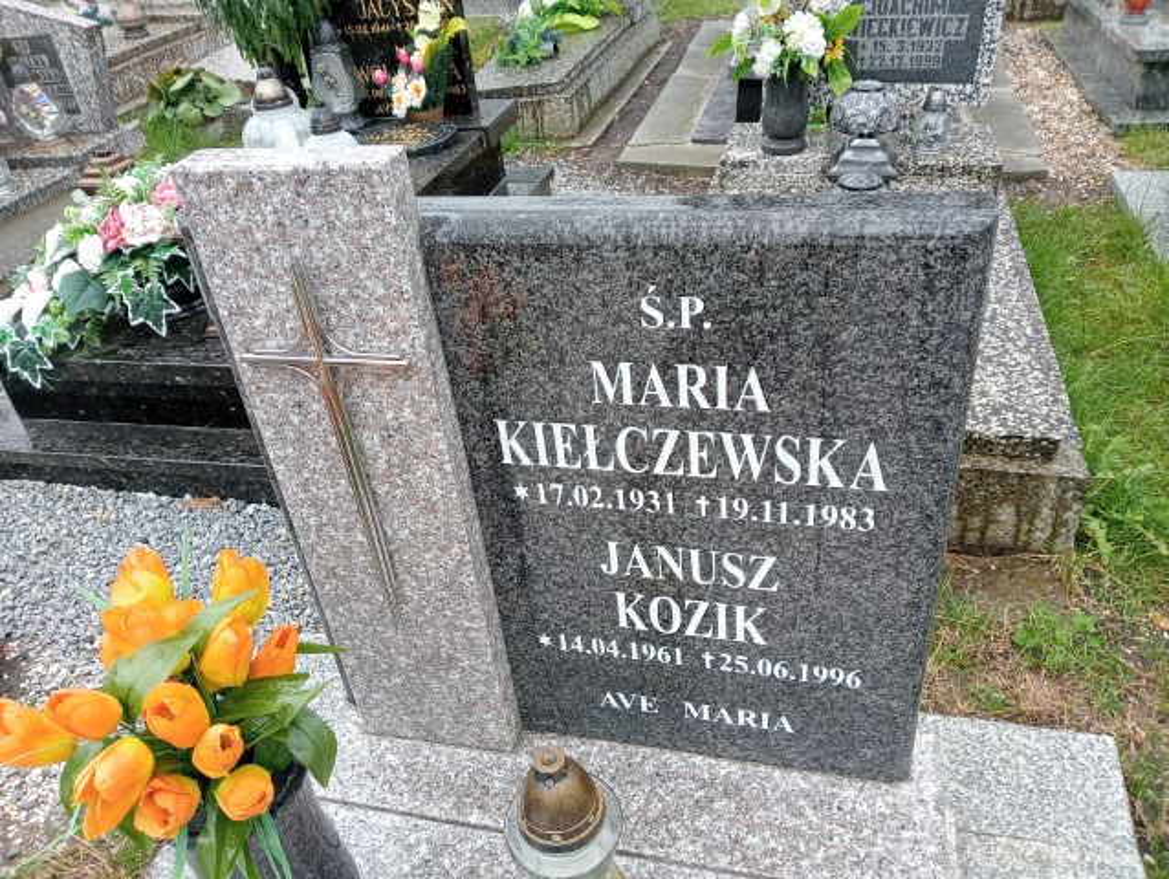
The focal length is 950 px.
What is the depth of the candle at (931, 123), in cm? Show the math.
Edges: (940, 87), (924, 152)
Actual size ≈ 19.3 cm
Size in pixels = sqrt((940 - 924)^2 + (152 - 87)^2) = 67 px
Distance = focal length * actual size / size in pixels = 950 * 19.3 / 67 = 273.7 cm
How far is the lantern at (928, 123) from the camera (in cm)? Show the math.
Edges: (939, 87), (923, 153)
Actual size ≈ 19.4 cm
Size in pixels = sqrt((939 - 923)^2 + (153 - 87)^2) = 68 px
Distance = focal length * actual size / size in pixels = 950 * 19.4 / 68 = 271.0 cm
